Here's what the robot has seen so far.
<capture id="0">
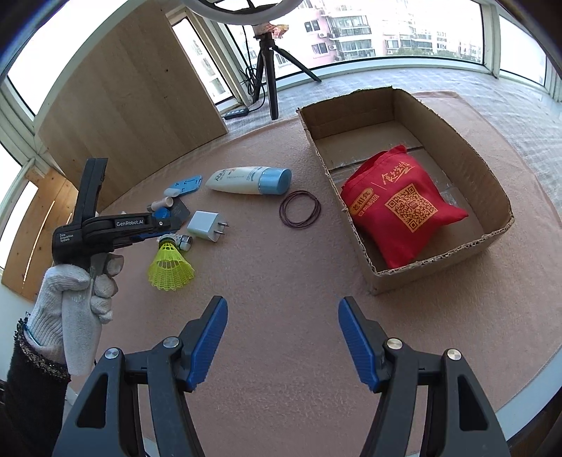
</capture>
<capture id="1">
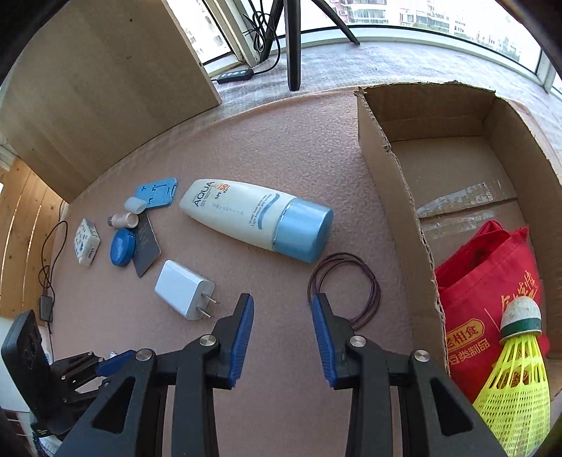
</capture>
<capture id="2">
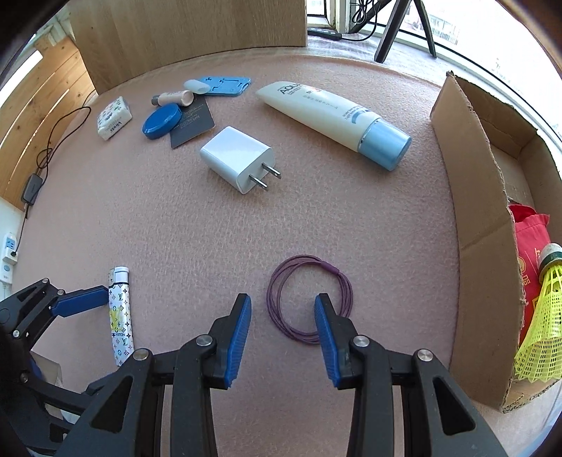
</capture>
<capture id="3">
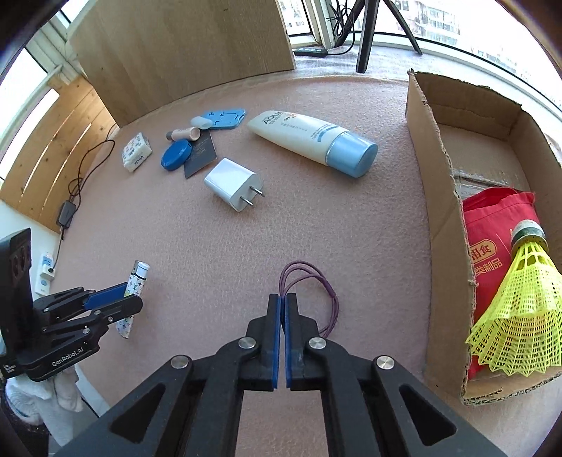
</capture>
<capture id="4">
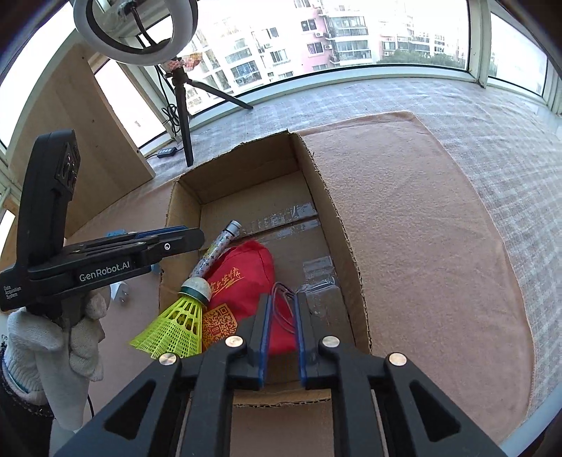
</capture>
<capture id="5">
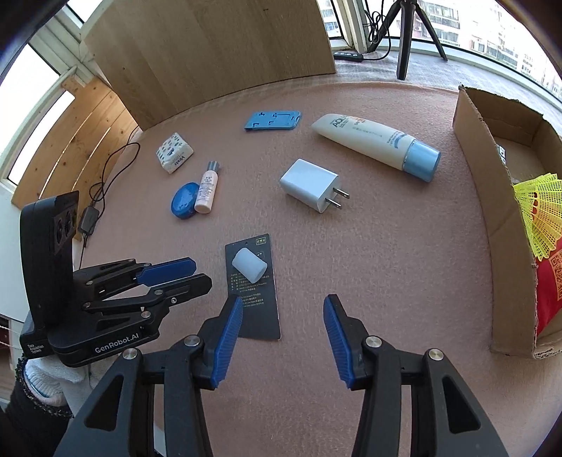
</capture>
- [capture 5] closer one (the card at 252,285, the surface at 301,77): the card at 252,285
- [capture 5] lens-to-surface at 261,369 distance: 17 centimeters
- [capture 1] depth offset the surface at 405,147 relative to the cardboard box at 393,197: 4 centimeters
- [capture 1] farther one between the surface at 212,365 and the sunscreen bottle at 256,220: the sunscreen bottle at 256,220
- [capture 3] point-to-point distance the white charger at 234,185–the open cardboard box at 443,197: 16 centimeters
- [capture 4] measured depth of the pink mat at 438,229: 19 centimeters
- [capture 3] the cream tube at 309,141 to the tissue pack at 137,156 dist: 29 centimeters
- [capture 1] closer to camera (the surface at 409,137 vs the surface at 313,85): the surface at 409,137
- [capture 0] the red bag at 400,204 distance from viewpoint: 16 centimeters
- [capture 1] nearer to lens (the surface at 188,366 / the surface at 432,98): the surface at 188,366
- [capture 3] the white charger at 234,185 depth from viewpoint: 18 centimeters
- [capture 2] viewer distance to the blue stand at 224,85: 20 centimeters
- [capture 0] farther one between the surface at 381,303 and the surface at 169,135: the surface at 169,135
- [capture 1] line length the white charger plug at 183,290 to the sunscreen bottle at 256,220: 8 centimeters
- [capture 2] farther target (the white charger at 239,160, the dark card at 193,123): the dark card
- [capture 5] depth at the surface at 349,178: 20 centimeters
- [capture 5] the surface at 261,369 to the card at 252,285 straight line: 8 centimeters
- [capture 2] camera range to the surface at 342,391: 11 centimeters
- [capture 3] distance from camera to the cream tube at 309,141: 17 centimeters
